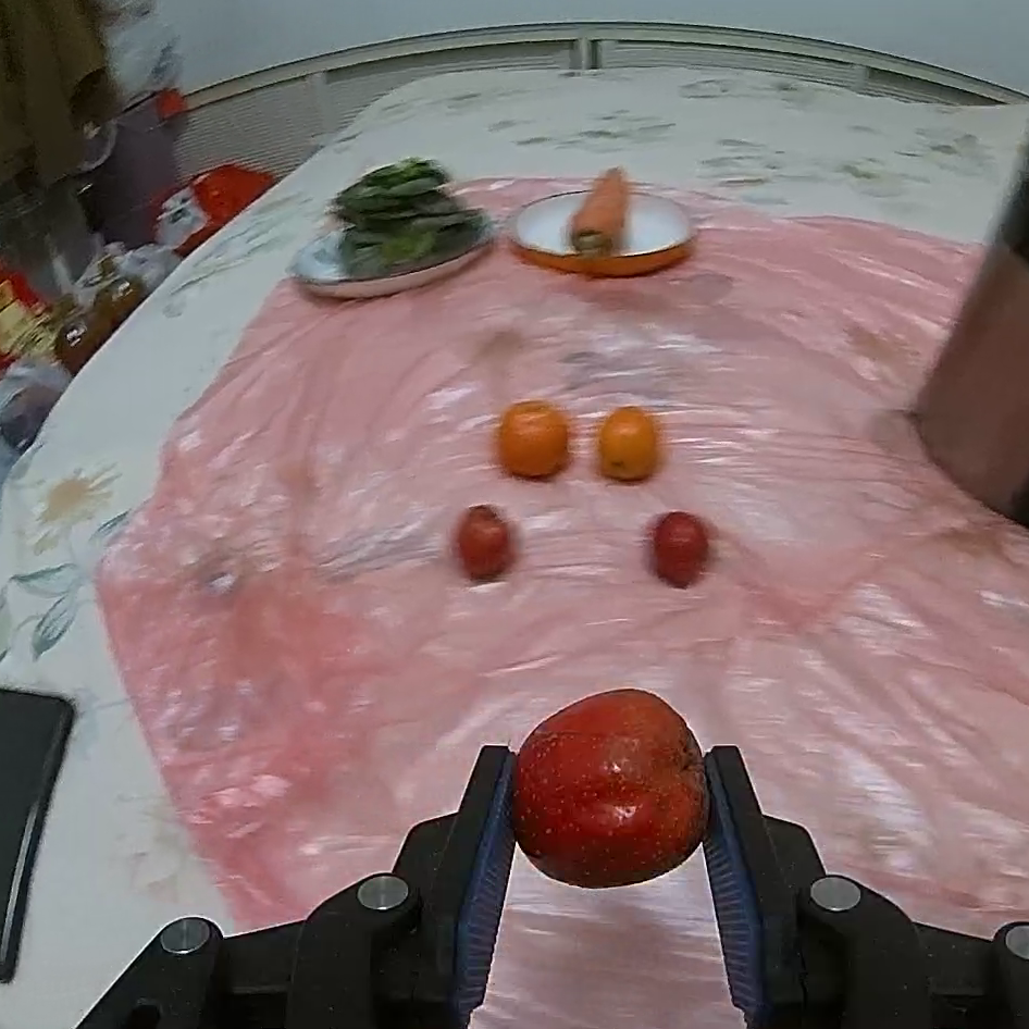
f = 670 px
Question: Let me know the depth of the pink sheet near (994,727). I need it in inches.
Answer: 10.0in

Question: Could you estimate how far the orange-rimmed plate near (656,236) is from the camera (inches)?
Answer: 21.6in

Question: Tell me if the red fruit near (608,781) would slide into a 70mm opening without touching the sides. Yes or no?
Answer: yes

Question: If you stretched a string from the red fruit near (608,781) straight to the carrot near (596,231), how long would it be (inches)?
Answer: 20.1in

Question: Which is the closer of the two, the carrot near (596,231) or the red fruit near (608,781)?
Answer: the red fruit

